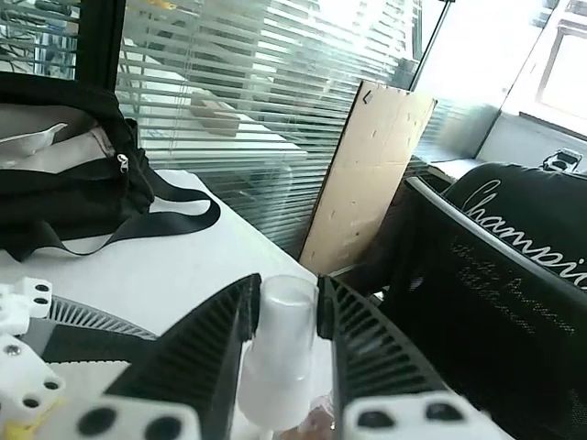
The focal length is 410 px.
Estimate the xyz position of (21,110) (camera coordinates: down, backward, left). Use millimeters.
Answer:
(-124, -465, 315)

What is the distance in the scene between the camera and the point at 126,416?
0.237ft

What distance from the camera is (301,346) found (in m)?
0.132

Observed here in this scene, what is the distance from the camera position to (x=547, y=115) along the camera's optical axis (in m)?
2.136

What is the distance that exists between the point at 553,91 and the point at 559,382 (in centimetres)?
198.1

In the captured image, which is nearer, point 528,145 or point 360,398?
point 360,398

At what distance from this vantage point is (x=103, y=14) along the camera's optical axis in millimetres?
598

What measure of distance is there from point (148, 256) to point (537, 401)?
0.615 metres

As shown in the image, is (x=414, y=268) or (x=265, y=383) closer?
(x=265, y=383)

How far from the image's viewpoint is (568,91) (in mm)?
2064

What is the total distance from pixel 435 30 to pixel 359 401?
1.531m

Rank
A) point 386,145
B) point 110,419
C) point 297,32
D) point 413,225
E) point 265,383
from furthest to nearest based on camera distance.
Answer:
point 386,145 > point 297,32 > point 413,225 > point 265,383 > point 110,419

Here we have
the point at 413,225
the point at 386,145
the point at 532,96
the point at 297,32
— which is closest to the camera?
the point at 413,225

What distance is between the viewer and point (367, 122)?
4.240ft

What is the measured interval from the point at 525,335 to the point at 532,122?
1915 mm

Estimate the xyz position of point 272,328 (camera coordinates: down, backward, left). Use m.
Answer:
(0.034, -0.130, 0.009)

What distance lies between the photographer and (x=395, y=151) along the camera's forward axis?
59.76 inches

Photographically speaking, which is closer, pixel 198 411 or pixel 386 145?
pixel 198 411

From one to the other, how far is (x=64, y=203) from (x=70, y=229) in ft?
0.124

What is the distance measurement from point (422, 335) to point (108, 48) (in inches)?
27.28

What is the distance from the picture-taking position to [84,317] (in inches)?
7.91

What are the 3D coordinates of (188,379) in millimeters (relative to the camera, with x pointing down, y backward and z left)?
(33, -87, 24)

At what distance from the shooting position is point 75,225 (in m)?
0.537
